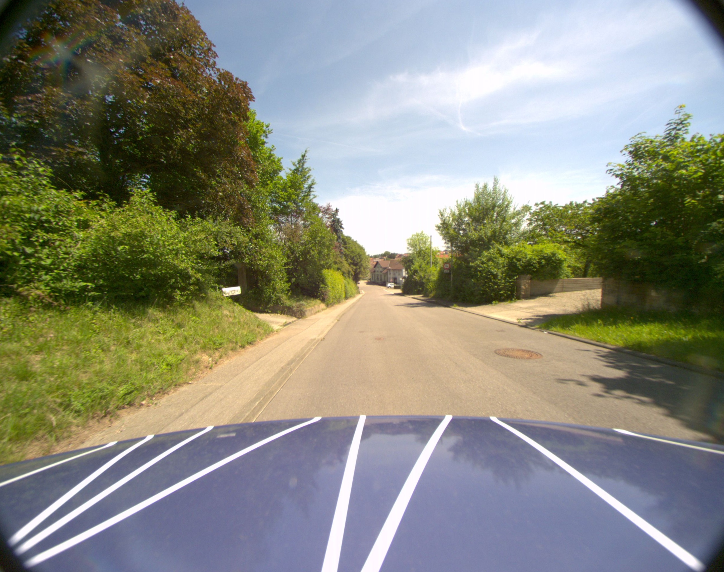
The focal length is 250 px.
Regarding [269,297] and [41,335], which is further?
[269,297]

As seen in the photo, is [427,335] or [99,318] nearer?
[99,318]

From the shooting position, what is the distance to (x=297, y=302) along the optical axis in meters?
13.5

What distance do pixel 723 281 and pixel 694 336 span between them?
5.18 ft

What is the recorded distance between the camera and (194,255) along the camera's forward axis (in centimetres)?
584

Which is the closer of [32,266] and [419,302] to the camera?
[32,266]

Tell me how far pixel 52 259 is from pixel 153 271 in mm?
1283

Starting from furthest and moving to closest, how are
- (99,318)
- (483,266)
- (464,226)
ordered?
(464,226)
(483,266)
(99,318)

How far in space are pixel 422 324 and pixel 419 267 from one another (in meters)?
29.6

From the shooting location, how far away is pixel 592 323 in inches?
281

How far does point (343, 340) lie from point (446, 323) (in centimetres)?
449

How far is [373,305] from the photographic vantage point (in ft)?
70.4

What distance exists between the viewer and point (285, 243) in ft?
48.9

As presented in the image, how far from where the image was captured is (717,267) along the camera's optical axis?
578 cm

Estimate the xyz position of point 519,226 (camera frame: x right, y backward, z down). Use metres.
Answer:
(10.73, -17.43, -4.27)

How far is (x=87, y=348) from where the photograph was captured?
3.52 m

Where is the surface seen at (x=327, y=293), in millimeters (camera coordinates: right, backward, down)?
(-2362, -16734, 295)

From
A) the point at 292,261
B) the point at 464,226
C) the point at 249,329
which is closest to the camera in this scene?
the point at 249,329

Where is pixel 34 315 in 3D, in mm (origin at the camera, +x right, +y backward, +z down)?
(-4430, -3423, 358)

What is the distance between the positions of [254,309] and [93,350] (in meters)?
7.85

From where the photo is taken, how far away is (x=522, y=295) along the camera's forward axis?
1391 centimetres

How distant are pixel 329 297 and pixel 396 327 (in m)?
8.81

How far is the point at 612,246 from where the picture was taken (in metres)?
7.86
